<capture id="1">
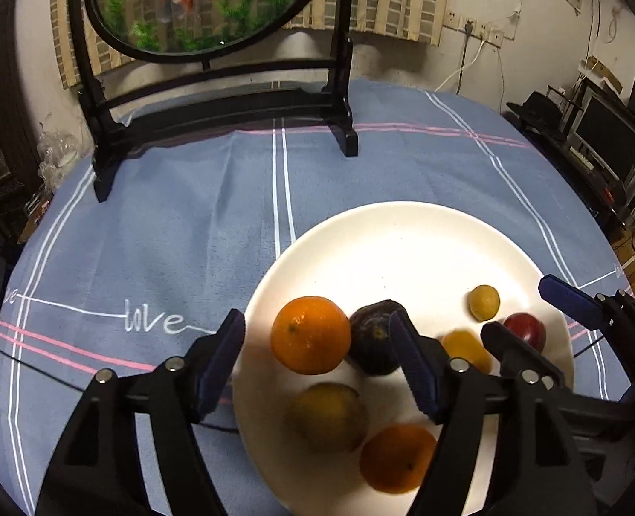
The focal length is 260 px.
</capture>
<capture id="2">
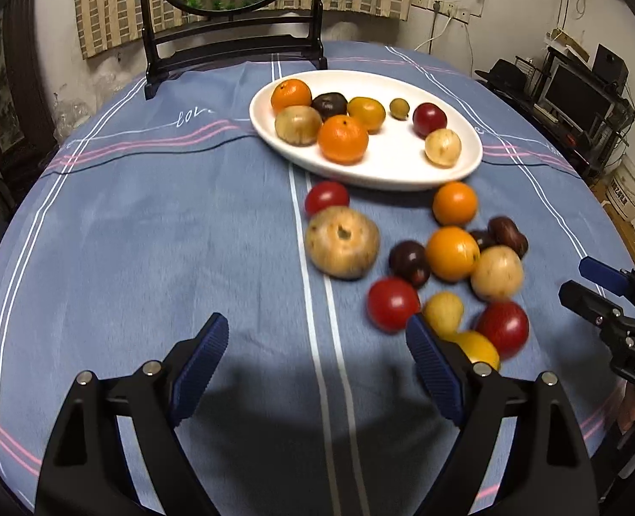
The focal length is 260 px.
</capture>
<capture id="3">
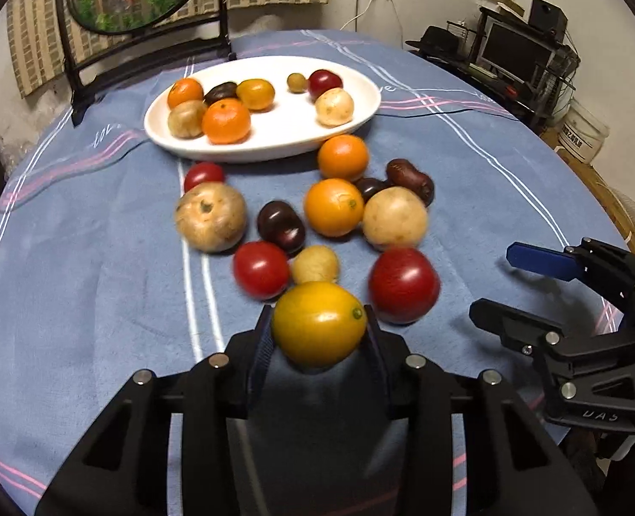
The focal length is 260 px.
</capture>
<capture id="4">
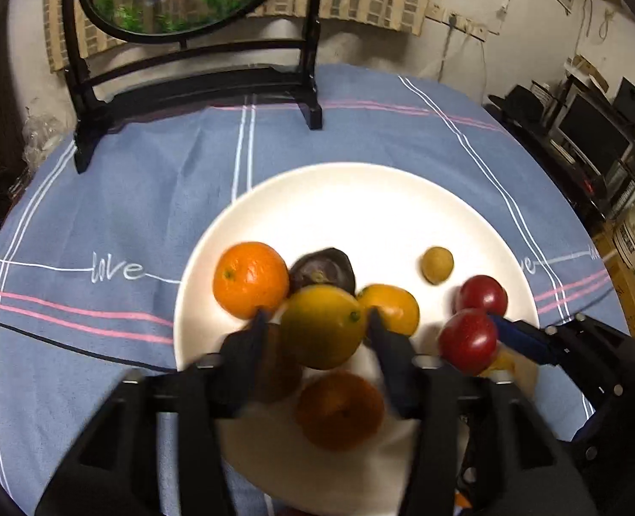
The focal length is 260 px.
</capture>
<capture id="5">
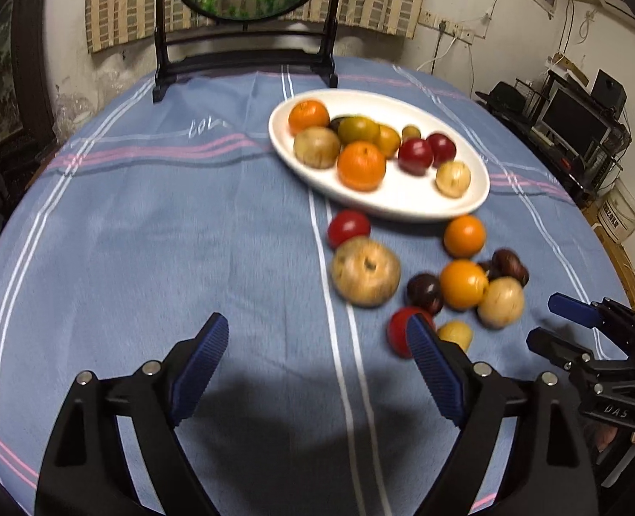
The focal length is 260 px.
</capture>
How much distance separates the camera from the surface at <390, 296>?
16.2 centimeters
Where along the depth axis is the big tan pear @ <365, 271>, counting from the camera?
15.6 centimeters
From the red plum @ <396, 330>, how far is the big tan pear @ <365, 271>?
4.0 centimeters
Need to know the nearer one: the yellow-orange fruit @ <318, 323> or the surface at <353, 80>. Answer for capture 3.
the yellow-orange fruit @ <318, 323>
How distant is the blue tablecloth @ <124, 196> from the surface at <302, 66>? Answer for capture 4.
28.3 centimeters
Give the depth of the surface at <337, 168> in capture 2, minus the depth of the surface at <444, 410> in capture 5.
10.5 centimeters
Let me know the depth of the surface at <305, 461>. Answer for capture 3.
9.3 centimeters
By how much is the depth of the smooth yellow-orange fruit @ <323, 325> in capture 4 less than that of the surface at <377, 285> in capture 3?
2.3 centimeters
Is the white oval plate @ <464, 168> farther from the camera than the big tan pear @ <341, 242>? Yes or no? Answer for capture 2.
yes
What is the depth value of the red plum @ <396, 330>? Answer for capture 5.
14.4 centimeters
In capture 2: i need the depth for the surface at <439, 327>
13.4 centimeters
